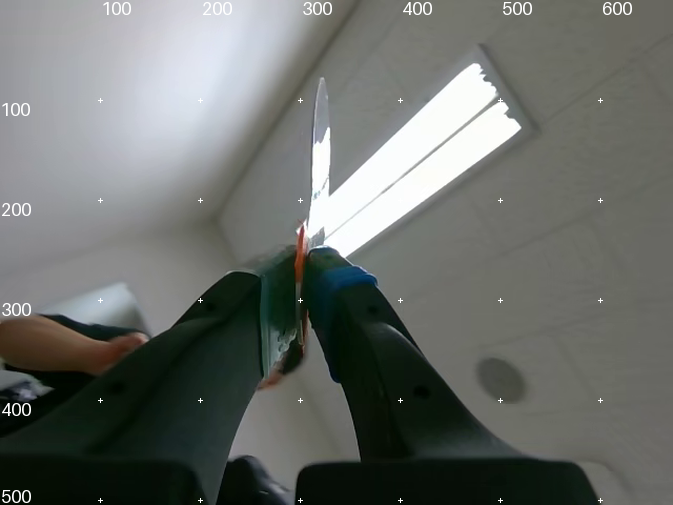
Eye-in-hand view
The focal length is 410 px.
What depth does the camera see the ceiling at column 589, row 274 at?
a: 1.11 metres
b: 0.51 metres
a
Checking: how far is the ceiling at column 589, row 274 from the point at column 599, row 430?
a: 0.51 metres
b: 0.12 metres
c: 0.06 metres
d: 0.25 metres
a
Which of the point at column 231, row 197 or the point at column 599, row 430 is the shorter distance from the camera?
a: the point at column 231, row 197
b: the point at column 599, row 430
b
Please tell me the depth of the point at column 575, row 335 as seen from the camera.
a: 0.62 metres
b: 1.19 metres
b
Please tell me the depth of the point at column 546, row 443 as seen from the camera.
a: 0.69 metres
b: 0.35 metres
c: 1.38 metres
c
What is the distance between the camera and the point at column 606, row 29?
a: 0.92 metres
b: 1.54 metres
a
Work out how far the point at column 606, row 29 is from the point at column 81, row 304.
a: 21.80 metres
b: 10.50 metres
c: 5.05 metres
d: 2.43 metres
d
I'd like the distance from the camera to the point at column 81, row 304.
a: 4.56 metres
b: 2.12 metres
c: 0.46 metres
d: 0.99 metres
b
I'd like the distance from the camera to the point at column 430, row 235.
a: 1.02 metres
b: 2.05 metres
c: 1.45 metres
c
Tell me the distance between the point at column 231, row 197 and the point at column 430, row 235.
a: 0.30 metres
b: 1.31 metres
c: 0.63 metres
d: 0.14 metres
b
